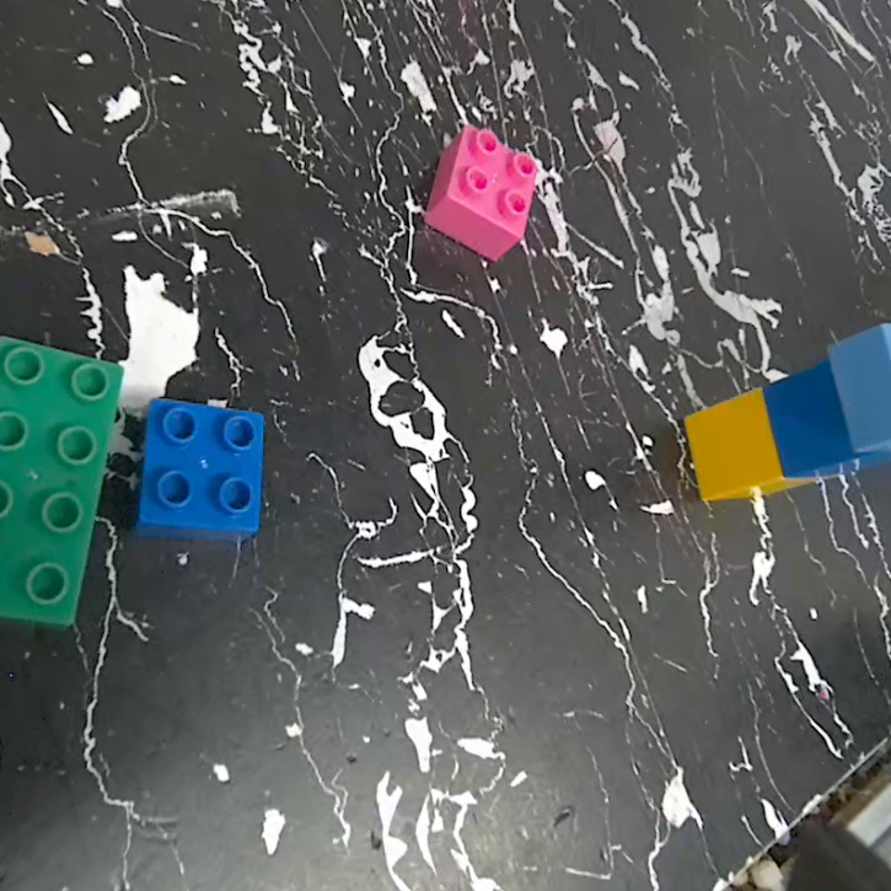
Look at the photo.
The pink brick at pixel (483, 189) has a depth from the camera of two hundred eighty-three millimetres.
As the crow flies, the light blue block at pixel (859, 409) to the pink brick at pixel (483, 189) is one hundred thirty-four millimetres.
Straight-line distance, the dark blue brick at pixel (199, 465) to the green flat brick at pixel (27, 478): forty-two millimetres.
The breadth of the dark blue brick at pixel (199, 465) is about thirty-one millimetres.
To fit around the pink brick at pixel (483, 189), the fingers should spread thirty-five millimetres.
